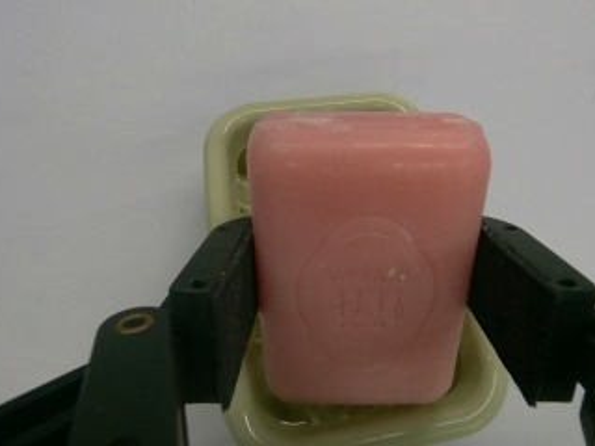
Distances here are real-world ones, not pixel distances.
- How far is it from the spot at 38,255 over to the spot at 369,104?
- 14.1 centimetres
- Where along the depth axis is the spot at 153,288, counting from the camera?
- 15.7 centimetres
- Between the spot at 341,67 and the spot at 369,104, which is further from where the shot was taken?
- The spot at 341,67
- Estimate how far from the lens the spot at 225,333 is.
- 7.4 centimetres
